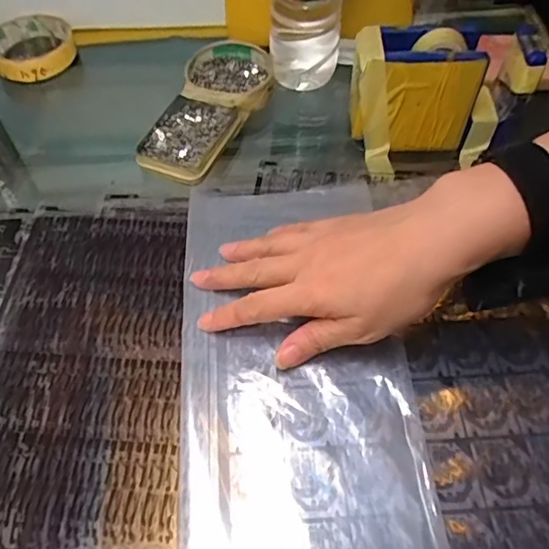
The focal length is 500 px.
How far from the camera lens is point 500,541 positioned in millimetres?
255

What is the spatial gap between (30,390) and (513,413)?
0.300 m

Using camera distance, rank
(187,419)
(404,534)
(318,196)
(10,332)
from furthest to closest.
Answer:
(318,196) > (10,332) > (187,419) > (404,534)

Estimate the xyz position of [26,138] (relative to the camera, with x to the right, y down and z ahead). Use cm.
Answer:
(-34.0, -18.4, 69.1)

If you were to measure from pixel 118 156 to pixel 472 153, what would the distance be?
0.458 metres

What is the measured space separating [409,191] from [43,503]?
33.3 centimetres

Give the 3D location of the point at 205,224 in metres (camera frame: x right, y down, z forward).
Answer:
(-0.054, -0.037, 0.388)

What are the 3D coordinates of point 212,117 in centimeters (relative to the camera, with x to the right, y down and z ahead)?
(-5.6, -13.8, 46.1)

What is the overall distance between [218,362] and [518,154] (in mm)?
202

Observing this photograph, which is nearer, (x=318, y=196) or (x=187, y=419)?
(x=187, y=419)

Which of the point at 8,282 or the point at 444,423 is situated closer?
the point at 444,423

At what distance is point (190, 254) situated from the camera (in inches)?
14.59

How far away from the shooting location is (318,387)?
0.306m

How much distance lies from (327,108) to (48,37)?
1.137 feet

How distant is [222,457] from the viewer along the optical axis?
0.279 m

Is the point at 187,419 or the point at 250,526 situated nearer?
the point at 250,526

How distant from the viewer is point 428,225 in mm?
263

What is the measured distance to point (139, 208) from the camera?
0.401 meters

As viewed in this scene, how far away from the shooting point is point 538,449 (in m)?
0.286

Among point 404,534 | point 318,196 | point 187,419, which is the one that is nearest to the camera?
point 404,534

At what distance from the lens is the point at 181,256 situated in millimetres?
370

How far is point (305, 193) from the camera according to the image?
40.4 cm

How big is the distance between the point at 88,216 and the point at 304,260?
0.629 ft
